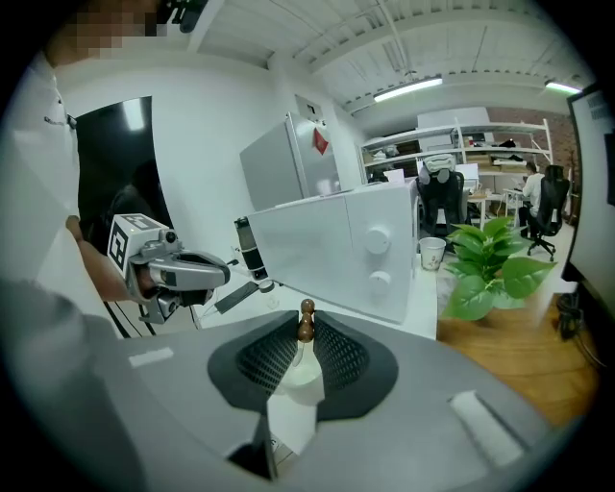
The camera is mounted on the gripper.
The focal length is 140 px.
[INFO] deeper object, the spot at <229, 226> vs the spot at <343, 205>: The spot at <229, 226>.
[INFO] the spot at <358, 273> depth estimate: 26 centimeters.
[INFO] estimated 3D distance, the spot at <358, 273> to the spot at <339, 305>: 13 centimeters.
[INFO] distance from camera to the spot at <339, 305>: 34 centimeters.
